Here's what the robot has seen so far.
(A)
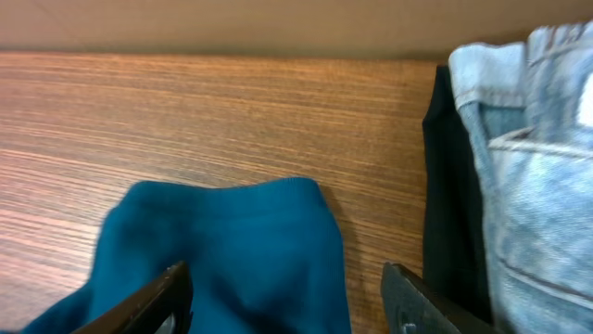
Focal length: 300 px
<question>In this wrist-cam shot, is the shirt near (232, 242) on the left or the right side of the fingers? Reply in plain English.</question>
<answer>Relative to my fingers, the shirt near (232, 242) is on my left.</answer>
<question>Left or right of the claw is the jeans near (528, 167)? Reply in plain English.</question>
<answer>To bring the tool in line with the jeans near (528, 167), nudge it right.</answer>
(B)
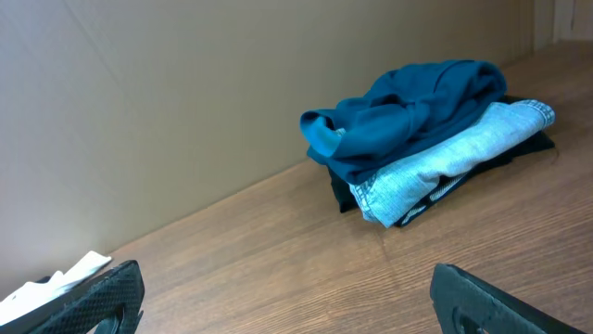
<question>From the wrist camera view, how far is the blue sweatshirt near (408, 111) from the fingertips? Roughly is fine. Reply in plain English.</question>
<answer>The blue sweatshirt near (408, 111) is located 32 cm from the end effector's fingertips.</answer>
